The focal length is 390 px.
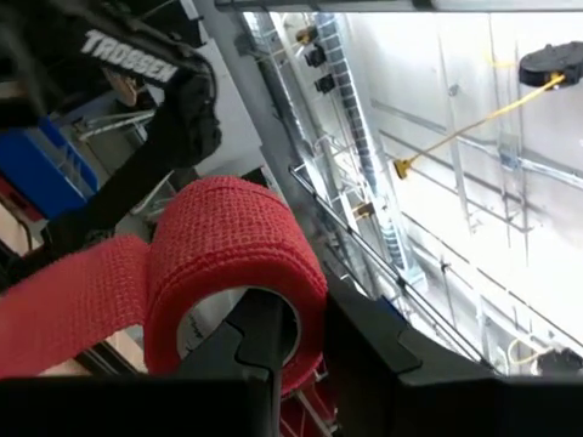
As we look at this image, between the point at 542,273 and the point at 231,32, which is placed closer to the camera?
the point at 542,273

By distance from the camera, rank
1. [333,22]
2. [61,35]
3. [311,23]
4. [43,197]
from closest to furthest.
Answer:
[61,35] < [43,197] < [333,22] < [311,23]

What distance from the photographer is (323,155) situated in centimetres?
510.0

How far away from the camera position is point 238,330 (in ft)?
0.227

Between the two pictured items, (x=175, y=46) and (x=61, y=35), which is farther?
(x=175, y=46)

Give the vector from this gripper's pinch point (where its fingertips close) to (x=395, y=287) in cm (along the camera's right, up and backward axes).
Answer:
(132.2, -86.7, -503.6)

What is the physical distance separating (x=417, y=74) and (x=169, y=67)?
3.412 metres

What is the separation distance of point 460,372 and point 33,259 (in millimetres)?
643

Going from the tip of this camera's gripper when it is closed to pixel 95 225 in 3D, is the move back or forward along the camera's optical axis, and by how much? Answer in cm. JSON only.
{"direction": "forward", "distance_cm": 43.1}

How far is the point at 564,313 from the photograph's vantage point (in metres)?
3.285

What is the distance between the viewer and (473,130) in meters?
3.152

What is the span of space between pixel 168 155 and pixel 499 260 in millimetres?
3802

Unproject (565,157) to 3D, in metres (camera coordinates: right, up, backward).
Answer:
(1.691, 0.379, -2.541)

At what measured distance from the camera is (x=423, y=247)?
4.778 metres

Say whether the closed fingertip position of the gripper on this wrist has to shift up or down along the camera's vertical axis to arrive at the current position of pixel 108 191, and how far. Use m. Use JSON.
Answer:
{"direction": "up", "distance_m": 0.057}

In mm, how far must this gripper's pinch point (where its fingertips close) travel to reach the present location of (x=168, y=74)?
334

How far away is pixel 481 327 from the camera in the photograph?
14.428 ft

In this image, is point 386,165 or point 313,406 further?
point 386,165

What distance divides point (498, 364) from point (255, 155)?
3.735 metres

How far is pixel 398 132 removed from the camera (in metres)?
4.112

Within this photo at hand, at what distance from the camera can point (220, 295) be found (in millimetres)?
90

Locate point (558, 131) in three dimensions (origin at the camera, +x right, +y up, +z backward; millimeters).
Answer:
(1617, 528, -2493)

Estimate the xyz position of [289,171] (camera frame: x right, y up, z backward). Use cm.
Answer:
(-3.7, 64.4, -545.0)

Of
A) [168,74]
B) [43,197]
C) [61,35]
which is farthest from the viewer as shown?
[43,197]

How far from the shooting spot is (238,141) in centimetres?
497.3

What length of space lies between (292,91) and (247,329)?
5.015 metres

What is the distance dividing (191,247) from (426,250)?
4.966 m
